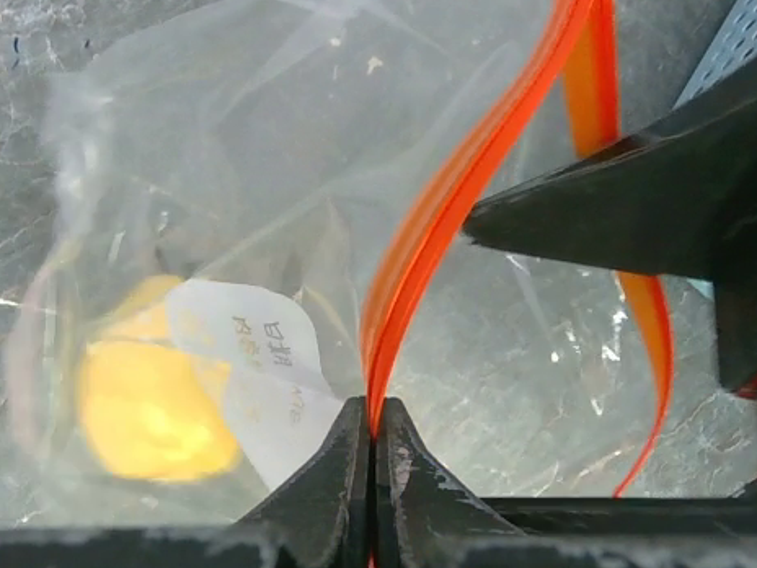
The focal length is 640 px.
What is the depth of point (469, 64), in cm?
36.3
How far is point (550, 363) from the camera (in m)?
0.392
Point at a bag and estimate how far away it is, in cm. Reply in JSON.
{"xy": [248, 147], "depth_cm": 33.5}
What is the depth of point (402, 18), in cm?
35.6
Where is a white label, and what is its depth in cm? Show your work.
Location: (281, 408)
Edge pixels: (225, 387), (313, 330)
Apparent span = √((313 − 225)² + (387 − 330)²) = 105 px
Physical span ≈ 5.5 cm
Depth = focal length × physical span ÷ apparent span = 640 × 5.5 ÷ 105 = 33.5 cm
